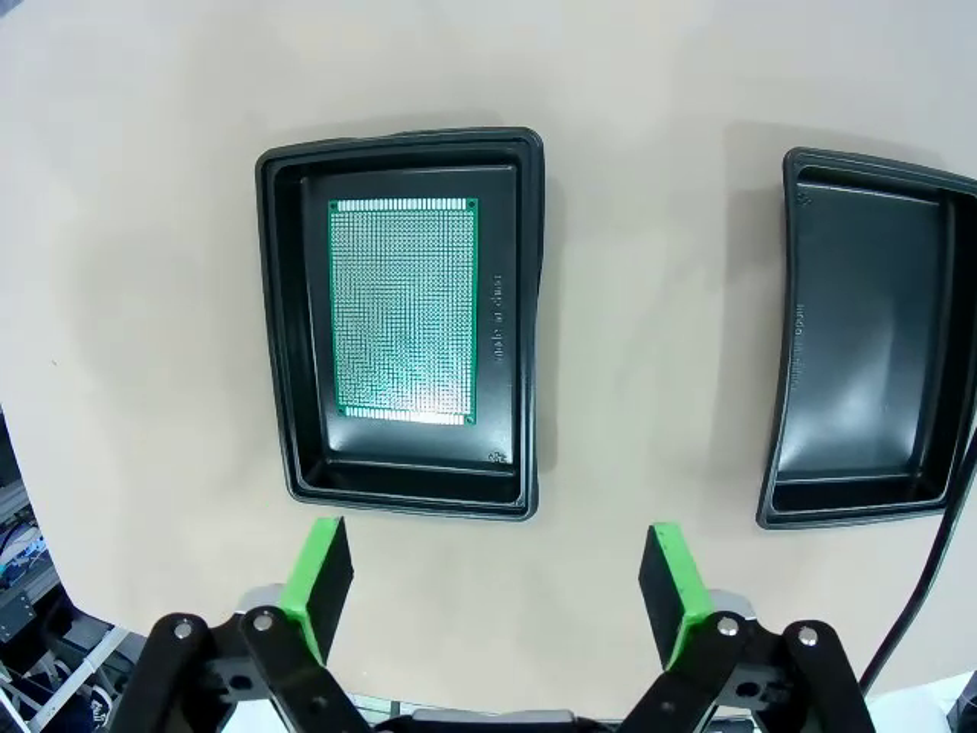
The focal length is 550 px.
Please tell me how long the green board at (402, 252) is. (in cm) Use a full sentence. In the real world, the longest dimension of the green board at (402, 252) is about 11.9 cm.
What distance separates the green board at (402, 252) from the camera? (in cm) Use a full sentence. The camera is separated from the green board at (402, 252) by 27.3 cm.
